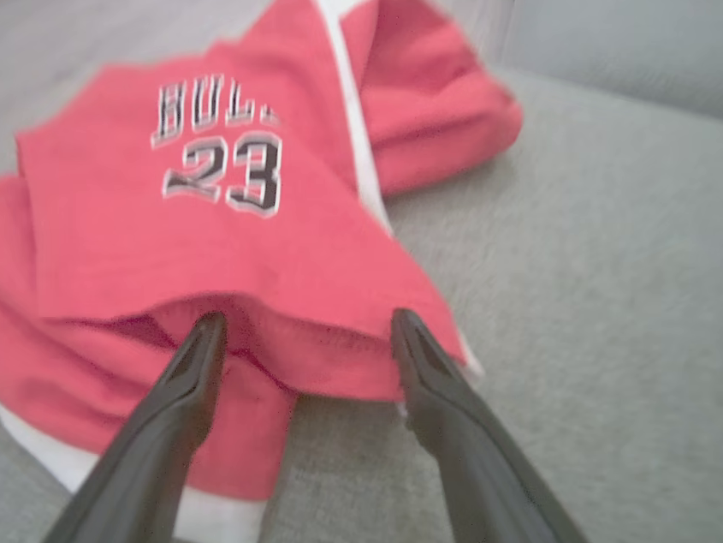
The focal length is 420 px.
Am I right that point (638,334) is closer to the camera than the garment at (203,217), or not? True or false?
false
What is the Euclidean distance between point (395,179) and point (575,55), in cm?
37.6
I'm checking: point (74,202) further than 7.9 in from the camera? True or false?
false
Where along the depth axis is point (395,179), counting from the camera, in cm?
16.5
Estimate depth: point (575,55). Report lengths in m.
0.436
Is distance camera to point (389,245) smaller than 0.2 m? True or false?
true
